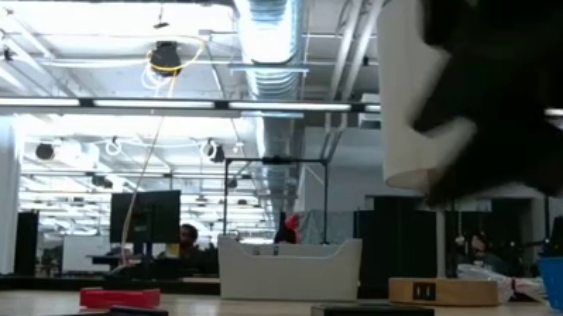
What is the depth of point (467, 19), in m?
0.182
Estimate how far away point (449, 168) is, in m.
0.228
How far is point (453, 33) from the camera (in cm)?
26.1
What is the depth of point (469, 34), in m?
0.181
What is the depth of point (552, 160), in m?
0.219
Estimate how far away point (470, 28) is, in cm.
18.1
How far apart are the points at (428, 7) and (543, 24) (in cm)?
10.6
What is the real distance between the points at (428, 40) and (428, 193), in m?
0.106
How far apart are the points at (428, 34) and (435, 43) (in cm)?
0.7
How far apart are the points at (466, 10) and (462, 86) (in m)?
0.099
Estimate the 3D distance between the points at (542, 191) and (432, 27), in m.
0.115
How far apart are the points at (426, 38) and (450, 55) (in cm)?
9.9
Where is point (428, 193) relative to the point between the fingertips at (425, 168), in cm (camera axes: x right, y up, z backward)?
0.8, -1.0, -2.1
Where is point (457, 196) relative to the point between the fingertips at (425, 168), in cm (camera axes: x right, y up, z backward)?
2.0, -1.1, -1.5
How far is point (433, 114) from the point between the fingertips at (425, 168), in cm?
3.0
